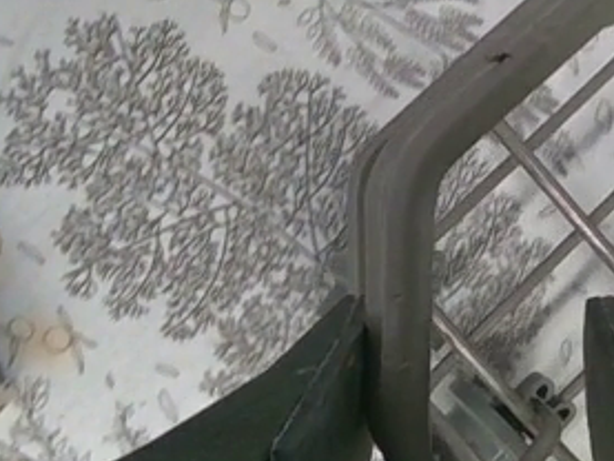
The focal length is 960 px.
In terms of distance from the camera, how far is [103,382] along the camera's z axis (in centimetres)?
26.6

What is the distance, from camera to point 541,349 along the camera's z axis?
0.272 metres

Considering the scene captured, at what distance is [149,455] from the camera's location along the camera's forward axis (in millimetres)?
90

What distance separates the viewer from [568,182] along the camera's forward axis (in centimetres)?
26.9

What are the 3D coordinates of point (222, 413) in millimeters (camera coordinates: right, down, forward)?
(-8, 18, 99)

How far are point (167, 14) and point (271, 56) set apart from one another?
28mm

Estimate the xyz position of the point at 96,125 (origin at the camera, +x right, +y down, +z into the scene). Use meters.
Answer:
(-0.052, -0.027, 0.260)

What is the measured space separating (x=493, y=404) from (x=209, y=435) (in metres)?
0.188

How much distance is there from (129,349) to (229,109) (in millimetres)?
68

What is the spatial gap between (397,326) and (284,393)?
2.0 cm

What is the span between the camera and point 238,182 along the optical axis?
0.863 ft

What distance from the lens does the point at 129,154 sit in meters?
0.261

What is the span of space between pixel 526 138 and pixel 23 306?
5.52 inches

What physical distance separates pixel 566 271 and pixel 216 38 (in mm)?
117

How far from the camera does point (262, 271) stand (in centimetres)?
26.6

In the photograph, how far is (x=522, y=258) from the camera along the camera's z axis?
0.885ft

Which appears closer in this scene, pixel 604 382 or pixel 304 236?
pixel 604 382

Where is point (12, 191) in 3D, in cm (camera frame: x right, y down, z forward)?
(-7.2, -1.0, 26.0)

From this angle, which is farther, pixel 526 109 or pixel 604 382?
pixel 526 109

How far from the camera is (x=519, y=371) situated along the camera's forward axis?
0.893 ft
